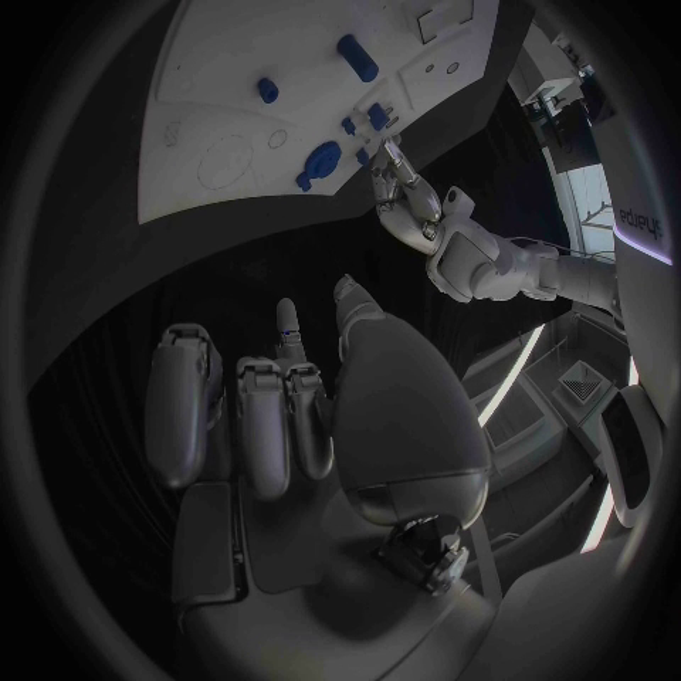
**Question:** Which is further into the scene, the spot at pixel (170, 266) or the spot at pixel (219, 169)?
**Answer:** spot at pixel (170, 266)

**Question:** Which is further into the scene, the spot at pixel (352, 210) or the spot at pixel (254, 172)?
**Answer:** spot at pixel (352, 210)

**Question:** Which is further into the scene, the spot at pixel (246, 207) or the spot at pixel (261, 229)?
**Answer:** spot at pixel (261, 229)

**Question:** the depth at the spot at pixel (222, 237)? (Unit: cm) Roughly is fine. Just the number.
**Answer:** 27

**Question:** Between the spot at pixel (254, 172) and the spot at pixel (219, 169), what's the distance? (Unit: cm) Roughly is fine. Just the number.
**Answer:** 5

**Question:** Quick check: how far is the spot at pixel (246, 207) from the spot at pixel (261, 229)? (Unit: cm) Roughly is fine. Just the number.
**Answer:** 10

